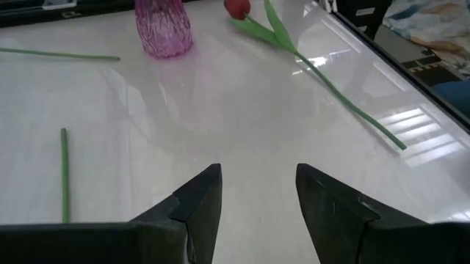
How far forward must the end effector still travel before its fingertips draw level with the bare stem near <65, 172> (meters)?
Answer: approx. 0.088 meters
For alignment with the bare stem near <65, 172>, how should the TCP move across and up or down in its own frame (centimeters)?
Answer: left 16.3 centimeters / down 4.8 centimeters
